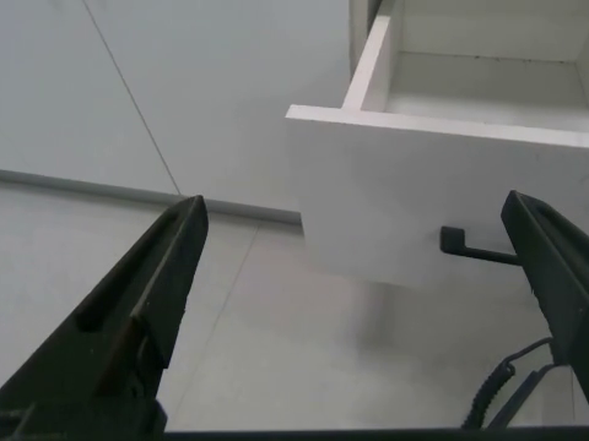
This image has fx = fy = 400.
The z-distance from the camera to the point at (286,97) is 23 in.
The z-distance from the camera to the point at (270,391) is 26 in.
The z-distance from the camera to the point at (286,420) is 25 in.
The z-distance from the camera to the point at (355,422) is 24 in.
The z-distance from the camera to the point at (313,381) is 26 in.
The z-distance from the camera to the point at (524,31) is 22 in.
